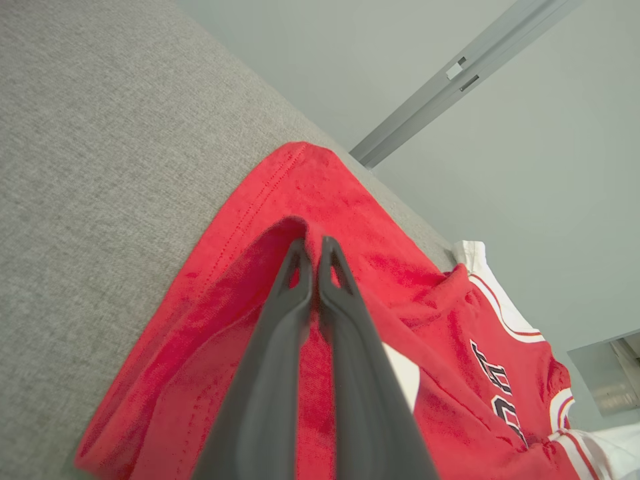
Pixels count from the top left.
(1) How far off is the spot at pixel 105,183 from the spot at pixel 499,113 (cm)? A rough figure will do. Answer in JSON.
Solution: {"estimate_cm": 64}
(2) For the log: distance between the spot at pixel 175,45 and the spot at pixel 348,75 (cm)? A rough figure will do. Answer in JSON.
Solution: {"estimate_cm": 41}
(3) Which object, the spot at pixel 499,113 or the spot at pixel 121,201, has more distance to the camera? Answer in JSON.
Solution: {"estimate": "spot at pixel 499,113"}
